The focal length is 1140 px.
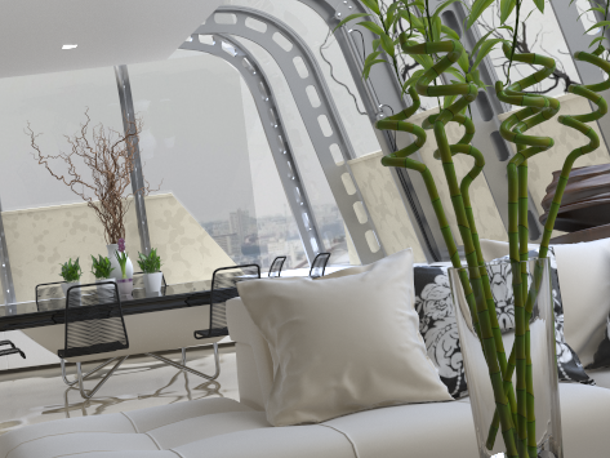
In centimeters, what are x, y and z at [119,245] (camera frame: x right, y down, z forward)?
(-154, 14, 944)

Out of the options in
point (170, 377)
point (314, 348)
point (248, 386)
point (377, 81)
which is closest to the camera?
point (314, 348)

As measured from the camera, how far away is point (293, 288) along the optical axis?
3.72m

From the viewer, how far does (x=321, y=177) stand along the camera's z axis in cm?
1185

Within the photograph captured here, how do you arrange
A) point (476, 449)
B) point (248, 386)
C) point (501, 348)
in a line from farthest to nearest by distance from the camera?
point (248, 386), point (476, 449), point (501, 348)

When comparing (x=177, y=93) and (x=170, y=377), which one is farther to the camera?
(x=177, y=93)

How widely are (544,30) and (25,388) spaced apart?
5.80 m

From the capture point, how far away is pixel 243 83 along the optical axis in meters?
12.2

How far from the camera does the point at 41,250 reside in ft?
40.8

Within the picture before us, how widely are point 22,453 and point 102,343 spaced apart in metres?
4.70

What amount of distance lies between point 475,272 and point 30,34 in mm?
7423

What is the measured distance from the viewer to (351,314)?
3.61m

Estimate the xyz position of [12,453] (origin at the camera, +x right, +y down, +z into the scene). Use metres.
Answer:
(-0.94, 0.72, 3.68)

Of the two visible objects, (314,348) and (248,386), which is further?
(248,386)

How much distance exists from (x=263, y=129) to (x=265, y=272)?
5.41ft

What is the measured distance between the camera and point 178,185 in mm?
12446

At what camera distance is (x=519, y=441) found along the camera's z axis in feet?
7.14

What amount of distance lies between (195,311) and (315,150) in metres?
2.72

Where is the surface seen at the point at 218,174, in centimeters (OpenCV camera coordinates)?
(-94, -59, 1246)

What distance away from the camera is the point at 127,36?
31.3 ft

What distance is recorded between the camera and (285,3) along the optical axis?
398 inches

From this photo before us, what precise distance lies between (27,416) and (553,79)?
4403 millimetres

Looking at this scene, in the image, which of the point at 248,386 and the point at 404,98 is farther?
the point at 404,98
